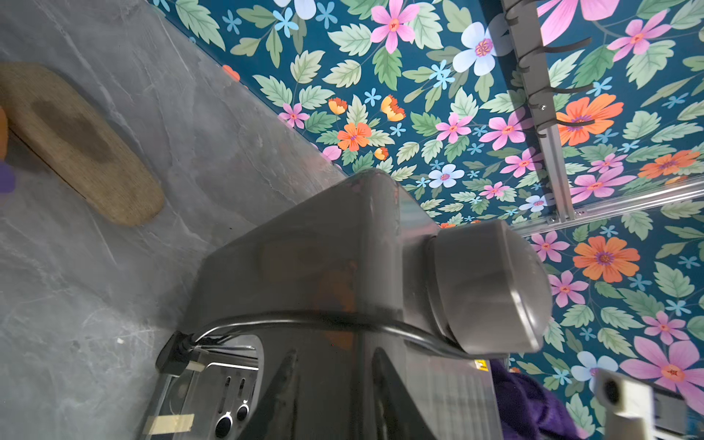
**Question:** Where does the purple cloth @ (534,413) sit relative to the end effector, in its frame, along all three axes? A rough figure will do. Spell it out.
**Answer:** right seven inches / down six inches / forward two inches

**Question:** fingertips to the wooden block @ (55,121) under 9.2 inches? True or false?
**Answer:** false

